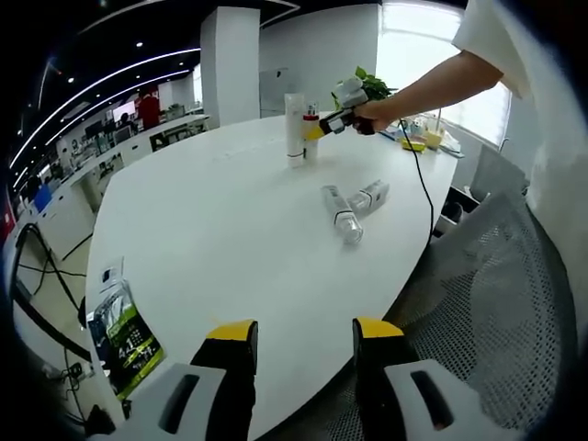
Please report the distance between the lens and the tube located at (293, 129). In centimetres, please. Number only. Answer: 40.5
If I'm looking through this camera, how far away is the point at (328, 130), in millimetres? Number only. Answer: 416
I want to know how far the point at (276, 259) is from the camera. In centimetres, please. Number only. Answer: 24.9
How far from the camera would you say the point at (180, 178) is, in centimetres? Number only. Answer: 44.4
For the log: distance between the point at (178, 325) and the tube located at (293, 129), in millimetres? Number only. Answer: 434
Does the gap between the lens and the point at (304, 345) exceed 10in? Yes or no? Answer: no
